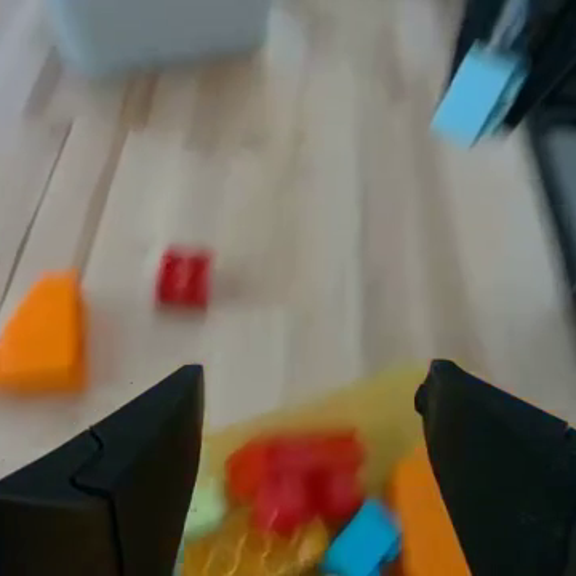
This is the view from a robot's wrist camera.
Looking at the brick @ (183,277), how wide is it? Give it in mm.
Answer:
30 millimeters
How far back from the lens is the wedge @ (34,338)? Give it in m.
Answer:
0.273 meters
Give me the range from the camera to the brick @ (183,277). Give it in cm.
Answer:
31.3 centimeters
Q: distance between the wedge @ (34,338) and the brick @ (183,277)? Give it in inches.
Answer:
3.5 inches
